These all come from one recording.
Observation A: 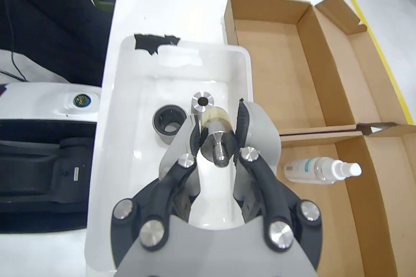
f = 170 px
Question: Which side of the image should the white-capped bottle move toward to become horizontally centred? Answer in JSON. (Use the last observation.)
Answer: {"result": "left"}

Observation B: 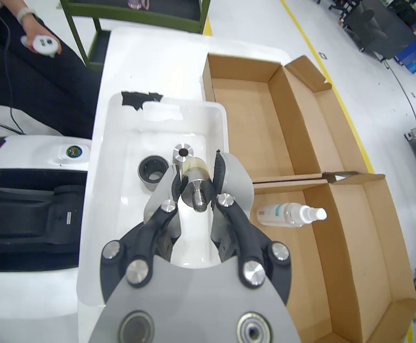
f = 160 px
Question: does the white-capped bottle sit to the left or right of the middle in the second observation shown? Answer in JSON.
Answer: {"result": "right"}

